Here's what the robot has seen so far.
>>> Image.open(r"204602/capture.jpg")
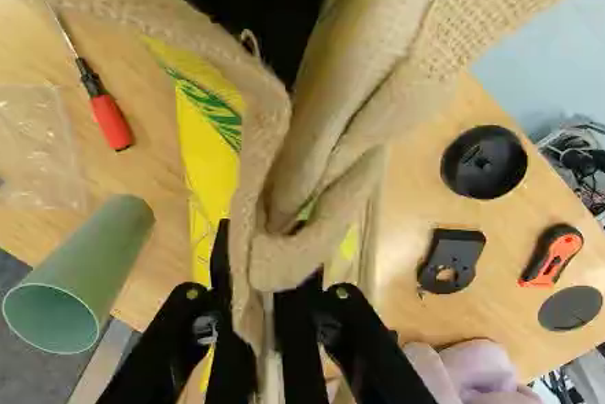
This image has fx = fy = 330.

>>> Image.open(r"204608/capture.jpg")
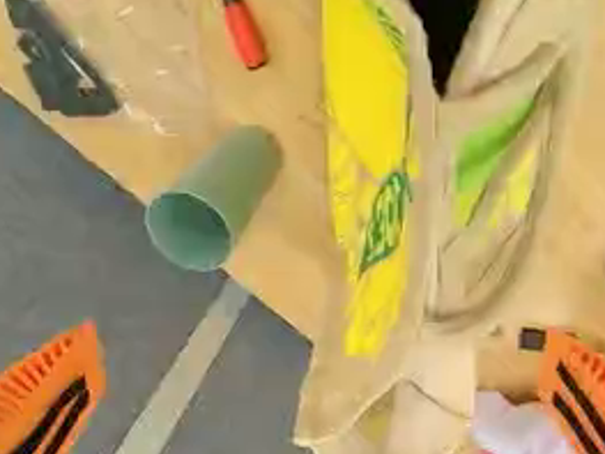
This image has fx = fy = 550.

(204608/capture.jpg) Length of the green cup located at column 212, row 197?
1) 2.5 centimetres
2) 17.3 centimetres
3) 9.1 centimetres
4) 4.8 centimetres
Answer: 2)
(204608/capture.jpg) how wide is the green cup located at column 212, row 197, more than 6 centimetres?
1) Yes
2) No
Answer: 1)
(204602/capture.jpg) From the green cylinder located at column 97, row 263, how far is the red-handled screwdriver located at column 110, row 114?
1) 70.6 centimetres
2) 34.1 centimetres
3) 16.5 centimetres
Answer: 3)
